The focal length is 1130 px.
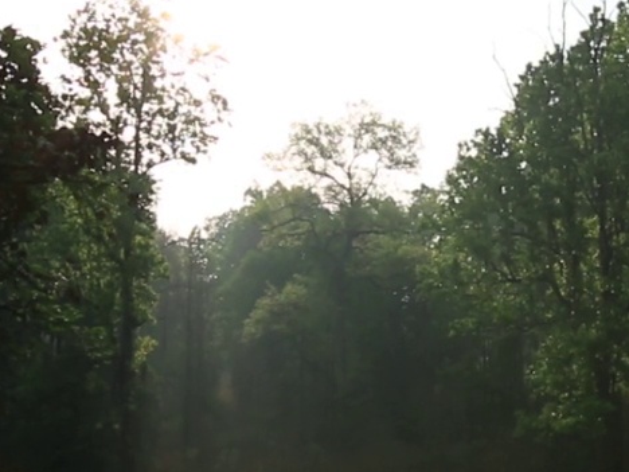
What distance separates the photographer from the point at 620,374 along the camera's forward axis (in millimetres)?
34886

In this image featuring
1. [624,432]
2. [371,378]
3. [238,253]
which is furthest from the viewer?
[238,253]

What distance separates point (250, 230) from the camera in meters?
76.5

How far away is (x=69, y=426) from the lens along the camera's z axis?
43765 mm

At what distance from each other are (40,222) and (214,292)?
208 feet

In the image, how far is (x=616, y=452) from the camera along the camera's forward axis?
3439 centimetres

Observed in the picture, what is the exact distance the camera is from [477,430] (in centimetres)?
5071

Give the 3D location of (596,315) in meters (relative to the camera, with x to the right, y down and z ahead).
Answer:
(8.55, 2.40, 33.60)

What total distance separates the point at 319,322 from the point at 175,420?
12.8 m

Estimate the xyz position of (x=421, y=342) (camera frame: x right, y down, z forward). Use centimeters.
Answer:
(570, 565, 5989)

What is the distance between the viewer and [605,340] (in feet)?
108

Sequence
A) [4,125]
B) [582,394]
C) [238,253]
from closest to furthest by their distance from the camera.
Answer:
[4,125] < [582,394] < [238,253]

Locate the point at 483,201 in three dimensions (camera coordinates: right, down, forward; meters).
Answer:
(5.43, -1.13, 36.17)

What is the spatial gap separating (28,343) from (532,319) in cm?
2237

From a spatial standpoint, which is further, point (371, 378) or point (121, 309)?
point (371, 378)

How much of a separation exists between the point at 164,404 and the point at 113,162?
53088 mm

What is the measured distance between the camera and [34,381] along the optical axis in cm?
4536

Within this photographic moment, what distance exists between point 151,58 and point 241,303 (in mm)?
34891

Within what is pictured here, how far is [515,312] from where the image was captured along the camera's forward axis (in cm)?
3584

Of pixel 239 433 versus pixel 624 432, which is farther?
pixel 239 433

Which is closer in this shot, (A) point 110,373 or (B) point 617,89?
(B) point 617,89

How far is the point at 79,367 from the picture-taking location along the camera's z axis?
44984 millimetres

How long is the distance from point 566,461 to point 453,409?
1800 cm
